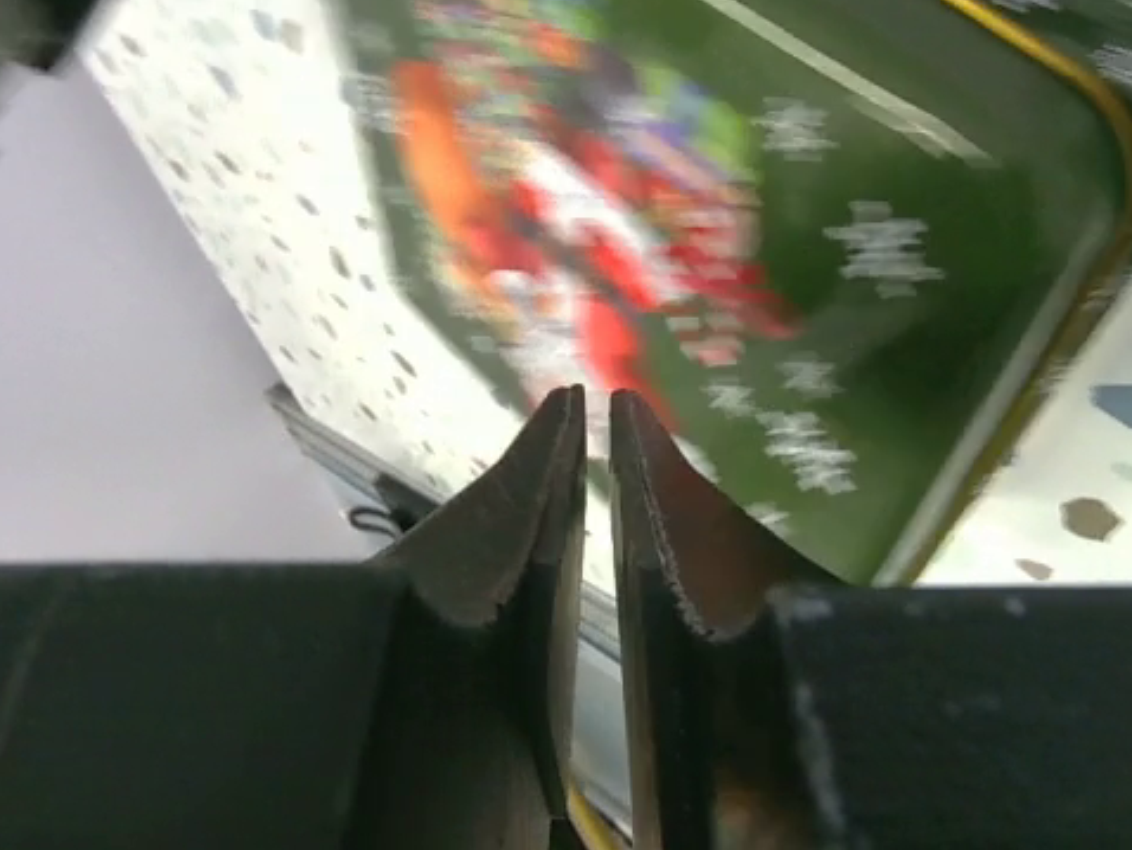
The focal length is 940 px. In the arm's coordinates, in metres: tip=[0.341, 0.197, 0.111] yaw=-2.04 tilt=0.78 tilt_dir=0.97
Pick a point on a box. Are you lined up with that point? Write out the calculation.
Box: at (787, 88)
Spot straight below the gripper: (709, 318)
Offset right in the image ~ 0.010 m
Offset up in the image ~ 0.052 m
Image right, in the arm's axes = (cos(yaw), sin(yaw)) = (cos(-2.04), sin(-2.04)) = (-0.452, -0.892)
Image up, in the arm's axes = (-sin(yaw), cos(yaw)) = (0.892, -0.452)
Move = offset right * image right + offset up * image up = 0.010 * (-0.452, -0.892) + 0.052 * (0.892, -0.452) = (0.042, -0.032) m
Goal = tip + move = (0.341, 0.197) + (0.042, -0.032) = (0.383, 0.165) m
Distance to move = sqrt(0.042**2 + (-0.032)**2) = 0.053 m
Lined up (within 0.02 m)? 0.053 >= 0.02, so no
